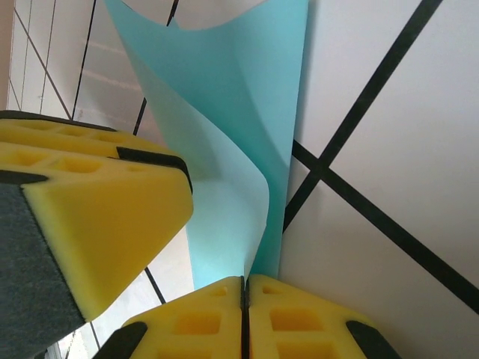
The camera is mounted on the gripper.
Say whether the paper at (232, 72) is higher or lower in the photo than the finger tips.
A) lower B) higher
B
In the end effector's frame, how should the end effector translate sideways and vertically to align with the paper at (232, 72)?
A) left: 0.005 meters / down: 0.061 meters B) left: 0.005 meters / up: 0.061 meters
B
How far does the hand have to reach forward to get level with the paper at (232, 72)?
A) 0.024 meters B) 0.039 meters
B
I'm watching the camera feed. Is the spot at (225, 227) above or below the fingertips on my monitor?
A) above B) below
A
